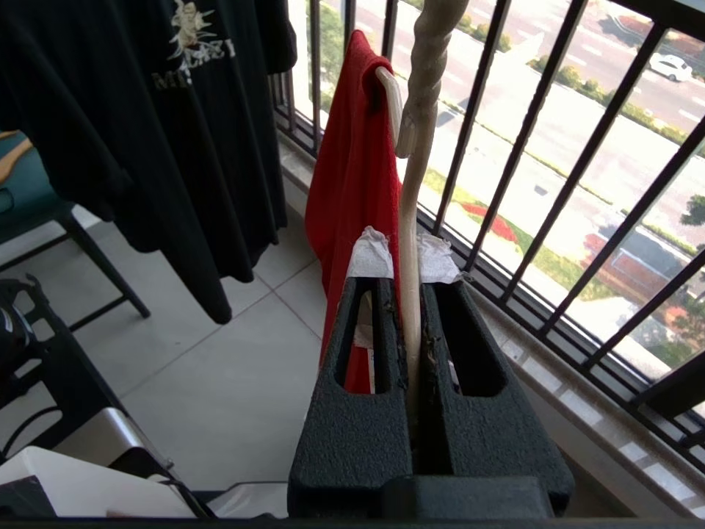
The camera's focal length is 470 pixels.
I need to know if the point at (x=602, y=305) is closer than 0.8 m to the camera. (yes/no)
No.
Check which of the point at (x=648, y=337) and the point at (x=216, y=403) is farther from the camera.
The point at (x=216, y=403).
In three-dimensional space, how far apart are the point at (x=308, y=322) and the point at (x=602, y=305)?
0.81 m.
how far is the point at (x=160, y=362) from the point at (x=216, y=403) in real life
0.22 m.
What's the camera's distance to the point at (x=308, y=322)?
1.45 m.
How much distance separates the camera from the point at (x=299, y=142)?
1.58 m.
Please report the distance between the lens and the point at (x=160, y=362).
1.40 m.
